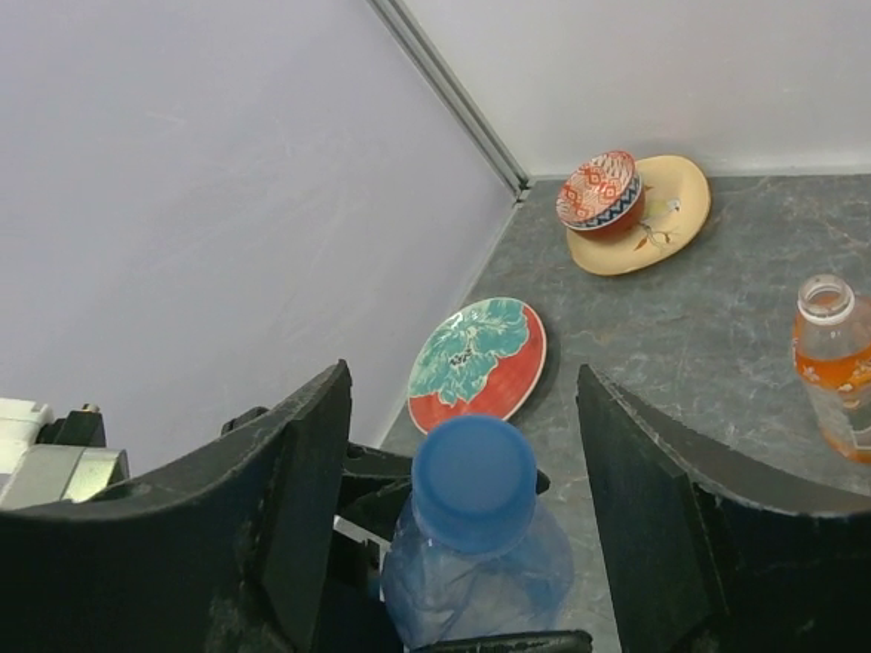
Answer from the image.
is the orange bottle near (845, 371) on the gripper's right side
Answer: Yes
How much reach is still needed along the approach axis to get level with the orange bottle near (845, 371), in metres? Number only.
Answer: 0.125
